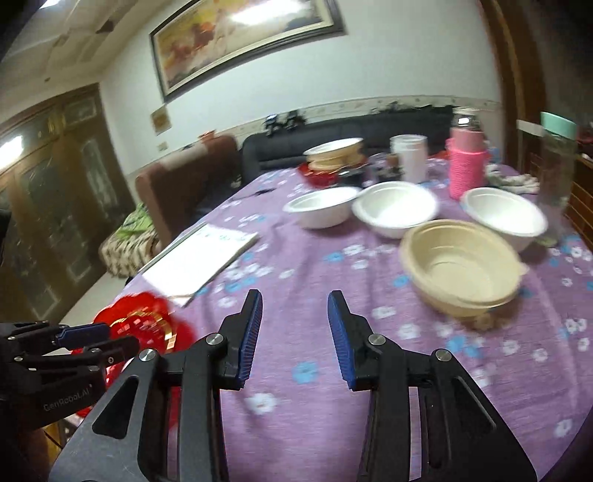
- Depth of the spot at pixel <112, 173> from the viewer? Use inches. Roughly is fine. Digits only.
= 92
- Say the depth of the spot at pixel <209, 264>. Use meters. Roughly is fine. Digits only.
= 0.37
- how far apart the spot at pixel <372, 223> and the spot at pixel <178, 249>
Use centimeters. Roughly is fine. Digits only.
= 37
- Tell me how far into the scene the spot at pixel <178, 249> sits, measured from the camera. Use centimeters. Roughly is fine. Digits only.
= 43
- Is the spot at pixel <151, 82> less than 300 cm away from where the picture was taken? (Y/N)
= Y
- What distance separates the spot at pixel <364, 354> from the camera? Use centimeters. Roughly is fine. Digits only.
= 7
